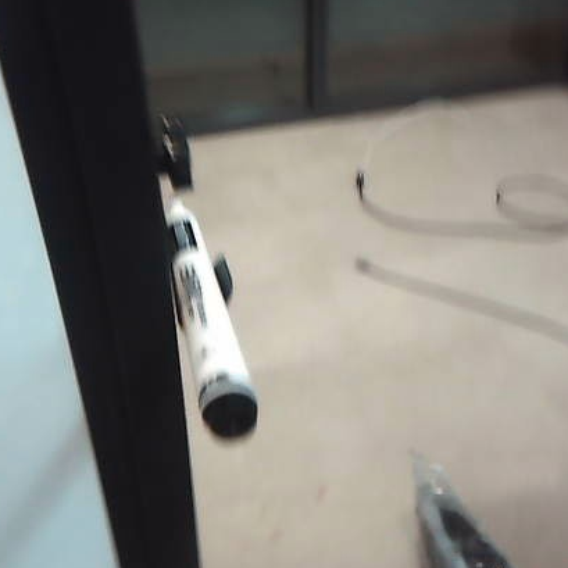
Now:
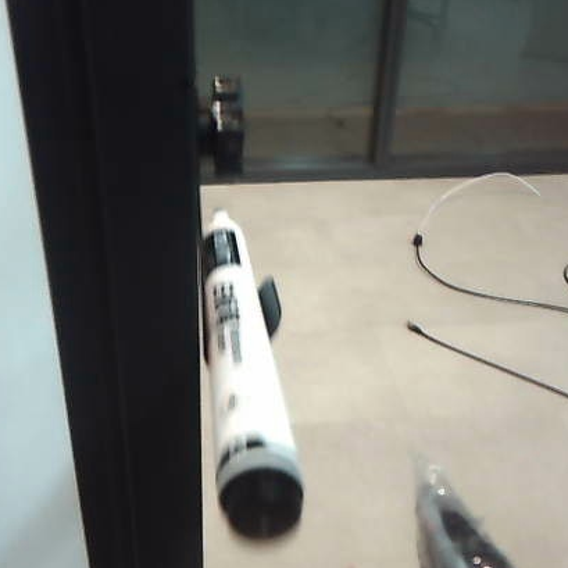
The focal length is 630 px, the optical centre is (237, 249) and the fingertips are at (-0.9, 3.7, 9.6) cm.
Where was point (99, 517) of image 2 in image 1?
[104, 450]
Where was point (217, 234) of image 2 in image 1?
[176, 225]
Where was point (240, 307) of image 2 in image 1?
[201, 284]
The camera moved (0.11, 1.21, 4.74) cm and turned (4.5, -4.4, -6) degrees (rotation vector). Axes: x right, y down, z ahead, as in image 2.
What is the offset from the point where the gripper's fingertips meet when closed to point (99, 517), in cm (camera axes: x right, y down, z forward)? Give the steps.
Same point in image 1: (104, 450)
Lens distortion: small
Without the rotation = (104, 450) rotated by (-4.5, 4.4, 6) degrees = (128, 490)
Shift in x = 128 - 99 = 29 px
Pixels from centre = 128 - 237 = -109 px
Depth = (focal length * move right - pixels from centre * move ahead) / shift = (630 * 0.11 - (-109) * 4.74) / 29 = (69.3 - (-516.66)) / 29 = 585.96 / 29 = 20.2 cm
Right of the camera = (x - centre x) * depth / focal length = (99 - 237) * 20.2 / 630 = -4.4 cm
Down from the camera = (y - centre y) * depth / focal length = (517 - 249) * 20.2 / 630 = 8.6 cm
Offset = (right, down, depth) - fingertips = (-4.4, 8.6, 20.2) - (-0.9, 3.7, 9.6) = (-3.5, 4.9, 10.6) cm
Between the fingers? no
